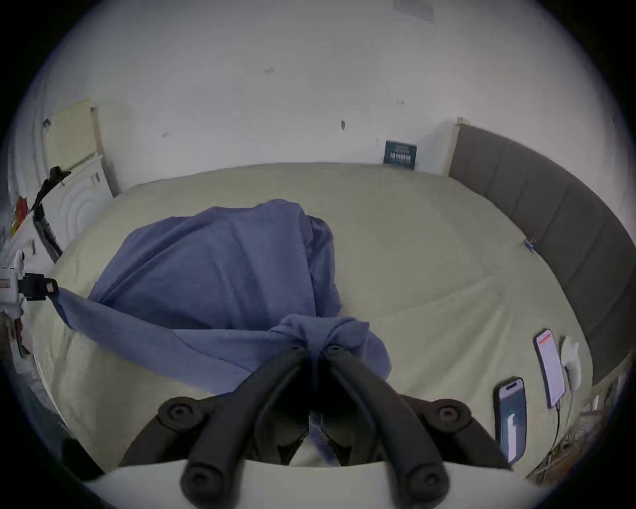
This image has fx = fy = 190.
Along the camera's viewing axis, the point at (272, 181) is 61.1 centimetres out.
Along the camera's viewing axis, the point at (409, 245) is 34.8 centimetres out.
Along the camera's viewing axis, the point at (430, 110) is 64.8 centimetres out.
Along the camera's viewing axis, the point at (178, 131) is 68.6 centimetres out.
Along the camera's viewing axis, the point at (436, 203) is 48.7 centimetres out.
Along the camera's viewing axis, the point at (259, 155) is 83.2 centimetres out.
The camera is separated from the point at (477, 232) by 37.5 centimetres.
